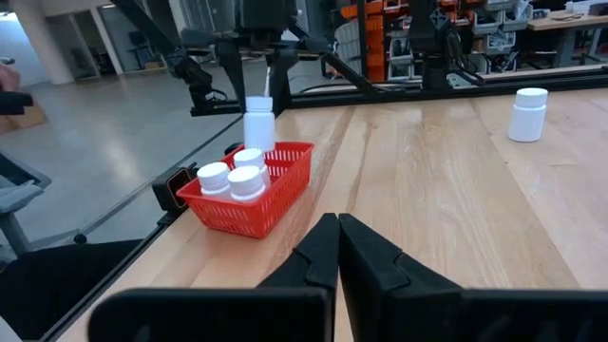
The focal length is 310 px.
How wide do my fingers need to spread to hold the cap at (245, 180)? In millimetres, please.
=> Around 35 millimeters across.
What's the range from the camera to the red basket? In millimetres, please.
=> I'd estimate 332 millimeters.
